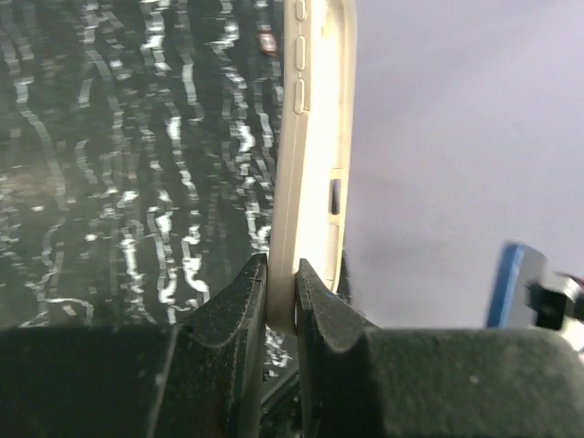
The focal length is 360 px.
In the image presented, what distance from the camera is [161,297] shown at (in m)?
0.376

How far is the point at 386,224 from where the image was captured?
0.708 m

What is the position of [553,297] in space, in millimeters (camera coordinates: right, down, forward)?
(205, 58, 270)

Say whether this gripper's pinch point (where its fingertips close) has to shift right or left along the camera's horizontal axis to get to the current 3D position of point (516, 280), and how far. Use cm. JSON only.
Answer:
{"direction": "right", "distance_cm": 11.2}

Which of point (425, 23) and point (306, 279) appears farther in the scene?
point (425, 23)

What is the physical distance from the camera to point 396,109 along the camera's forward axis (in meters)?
0.657

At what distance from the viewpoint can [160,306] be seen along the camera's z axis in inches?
14.74

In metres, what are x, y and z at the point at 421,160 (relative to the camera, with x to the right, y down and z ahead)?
(0.246, -0.112, 0.646)

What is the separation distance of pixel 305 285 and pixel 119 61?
350 mm

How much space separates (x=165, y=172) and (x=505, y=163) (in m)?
0.517

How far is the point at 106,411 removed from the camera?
29 mm

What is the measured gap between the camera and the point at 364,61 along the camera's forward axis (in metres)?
0.679

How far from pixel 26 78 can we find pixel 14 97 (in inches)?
0.78

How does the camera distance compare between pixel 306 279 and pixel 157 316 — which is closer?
pixel 306 279

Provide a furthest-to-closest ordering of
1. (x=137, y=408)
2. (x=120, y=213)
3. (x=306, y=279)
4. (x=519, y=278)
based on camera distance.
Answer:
(x=120, y=213) → (x=519, y=278) → (x=306, y=279) → (x=137, y=408)

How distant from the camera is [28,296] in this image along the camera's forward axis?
277 millimetres

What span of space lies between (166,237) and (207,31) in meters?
0.275

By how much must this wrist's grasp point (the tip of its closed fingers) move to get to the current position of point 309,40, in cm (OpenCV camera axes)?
(1.0, -7.9, -2.9)

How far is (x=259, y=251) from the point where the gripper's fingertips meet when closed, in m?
0.370

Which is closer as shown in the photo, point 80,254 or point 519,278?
point 519,278

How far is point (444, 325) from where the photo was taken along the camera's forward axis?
27.22 inches

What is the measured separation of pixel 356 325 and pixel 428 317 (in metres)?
0.701

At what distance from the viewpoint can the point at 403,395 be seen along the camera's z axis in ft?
0.098

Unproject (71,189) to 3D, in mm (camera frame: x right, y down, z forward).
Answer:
(-187, -28, 309)

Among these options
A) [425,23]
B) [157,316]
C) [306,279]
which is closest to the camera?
[306,279]

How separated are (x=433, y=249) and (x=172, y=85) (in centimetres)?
52.5

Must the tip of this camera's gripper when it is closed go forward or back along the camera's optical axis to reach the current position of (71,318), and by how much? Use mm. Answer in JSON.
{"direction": "forward", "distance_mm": 152}
